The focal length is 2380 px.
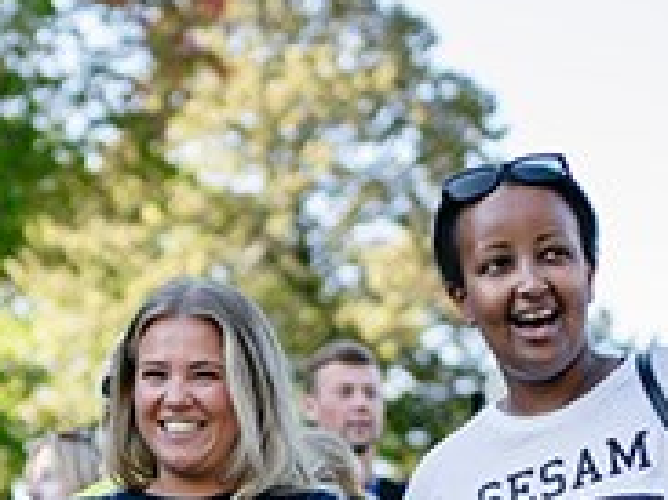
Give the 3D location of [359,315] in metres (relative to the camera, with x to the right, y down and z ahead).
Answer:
(0.37, 0.99, 36.29)

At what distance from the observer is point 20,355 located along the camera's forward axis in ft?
111

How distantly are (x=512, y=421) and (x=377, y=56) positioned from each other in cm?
3418

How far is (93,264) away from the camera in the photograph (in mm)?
35476

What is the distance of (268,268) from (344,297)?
1256mm

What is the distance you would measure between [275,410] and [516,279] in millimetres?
774

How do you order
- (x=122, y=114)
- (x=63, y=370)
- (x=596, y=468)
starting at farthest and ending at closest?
(x=63, y=370) → (x=122, y=114) → (x=596, y=468)

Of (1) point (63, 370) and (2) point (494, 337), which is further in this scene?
(1) point (63, 370)

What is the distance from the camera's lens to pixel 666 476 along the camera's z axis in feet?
15.7

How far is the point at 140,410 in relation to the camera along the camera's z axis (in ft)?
18.0

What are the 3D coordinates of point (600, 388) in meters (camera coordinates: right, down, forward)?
(0.53, 0.28, 4.93)

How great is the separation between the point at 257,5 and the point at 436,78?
3154 mm

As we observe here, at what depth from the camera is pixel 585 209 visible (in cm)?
507

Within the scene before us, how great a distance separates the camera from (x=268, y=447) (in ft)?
17.7

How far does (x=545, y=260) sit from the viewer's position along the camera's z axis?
4953 mm

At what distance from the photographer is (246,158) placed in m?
37.7

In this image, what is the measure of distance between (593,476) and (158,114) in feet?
46.2

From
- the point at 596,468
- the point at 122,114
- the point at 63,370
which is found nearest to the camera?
the point at 596,468

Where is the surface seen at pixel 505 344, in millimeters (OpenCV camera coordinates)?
(345, 195, 4950)

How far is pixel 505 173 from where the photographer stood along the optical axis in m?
5.01

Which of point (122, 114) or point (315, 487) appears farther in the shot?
point (122, 114)

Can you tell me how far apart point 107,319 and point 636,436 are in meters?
30.6

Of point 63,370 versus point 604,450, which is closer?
point 604,450
